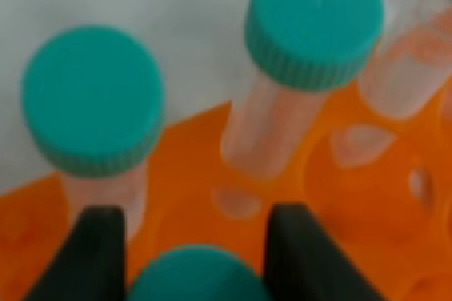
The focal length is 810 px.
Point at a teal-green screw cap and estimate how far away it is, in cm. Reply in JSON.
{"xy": [315, 19], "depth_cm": 14.2}
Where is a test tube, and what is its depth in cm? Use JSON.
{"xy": [92, 83], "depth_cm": 13.5}
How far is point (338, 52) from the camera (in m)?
0.14
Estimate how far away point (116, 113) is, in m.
0.13
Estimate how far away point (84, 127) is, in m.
0.13
